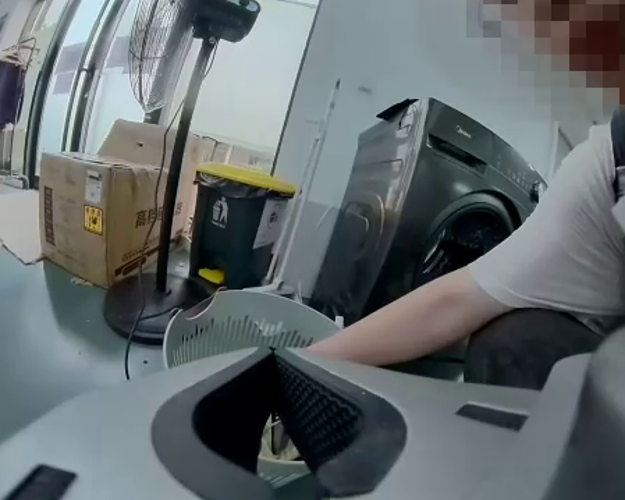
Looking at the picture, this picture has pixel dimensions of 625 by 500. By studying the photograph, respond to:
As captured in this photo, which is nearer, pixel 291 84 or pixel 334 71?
pixel 334 71

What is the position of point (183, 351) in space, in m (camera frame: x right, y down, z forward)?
(-0.219, 0.181, 0.303)

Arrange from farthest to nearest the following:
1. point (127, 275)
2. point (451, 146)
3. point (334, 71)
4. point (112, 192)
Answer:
point (334, 71) → point (127, 275) → point (112, 192) → point (451, 146)

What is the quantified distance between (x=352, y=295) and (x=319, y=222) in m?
0.444

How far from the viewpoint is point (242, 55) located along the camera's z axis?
1.078 m

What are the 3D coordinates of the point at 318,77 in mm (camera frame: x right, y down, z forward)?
(64, -926, 959)

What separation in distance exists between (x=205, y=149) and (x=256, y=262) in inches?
29.75

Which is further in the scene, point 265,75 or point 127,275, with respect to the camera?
point 265,75

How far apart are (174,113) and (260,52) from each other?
0.742 m

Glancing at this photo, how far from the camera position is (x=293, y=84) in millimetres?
1181

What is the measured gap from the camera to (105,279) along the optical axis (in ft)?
1.824

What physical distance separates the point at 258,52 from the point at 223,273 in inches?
58.22

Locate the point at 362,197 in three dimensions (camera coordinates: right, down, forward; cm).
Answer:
(17.6, -18.1, 72.4)

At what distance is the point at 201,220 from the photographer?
33.01 inches

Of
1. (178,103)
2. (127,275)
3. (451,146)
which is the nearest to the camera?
(451,146)

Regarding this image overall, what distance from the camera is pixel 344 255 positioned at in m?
0.782

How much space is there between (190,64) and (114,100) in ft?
2.310

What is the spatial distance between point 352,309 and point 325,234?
465mm

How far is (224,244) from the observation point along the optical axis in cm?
84.2

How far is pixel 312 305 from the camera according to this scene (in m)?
1.006

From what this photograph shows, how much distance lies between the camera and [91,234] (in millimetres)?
497

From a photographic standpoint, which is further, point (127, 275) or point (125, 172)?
point (127, 275)

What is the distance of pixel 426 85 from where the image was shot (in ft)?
3.442
